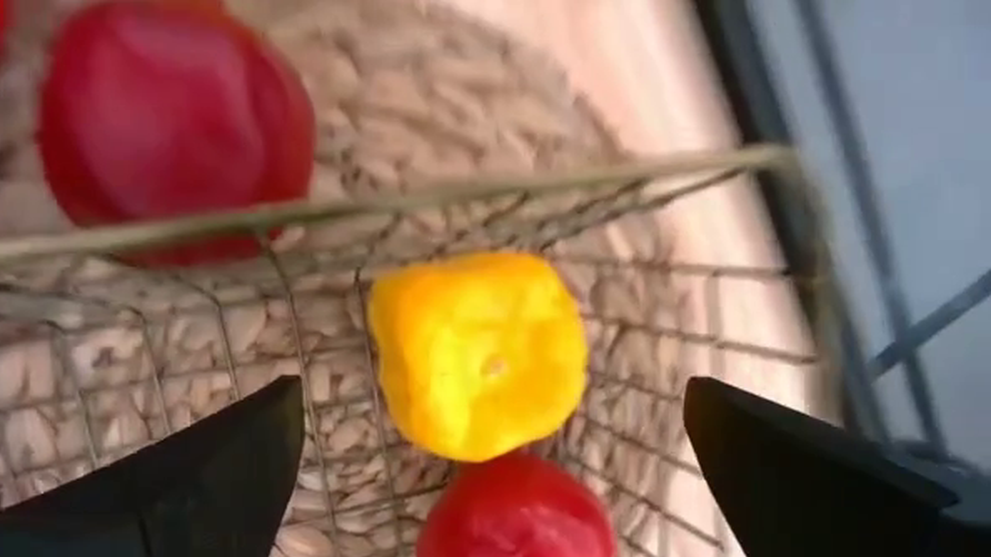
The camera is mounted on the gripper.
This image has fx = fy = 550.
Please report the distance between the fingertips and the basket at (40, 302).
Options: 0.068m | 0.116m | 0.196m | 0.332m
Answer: 0.196m
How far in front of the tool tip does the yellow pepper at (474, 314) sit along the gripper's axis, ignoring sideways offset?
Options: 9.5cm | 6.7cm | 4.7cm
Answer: 6.7cm
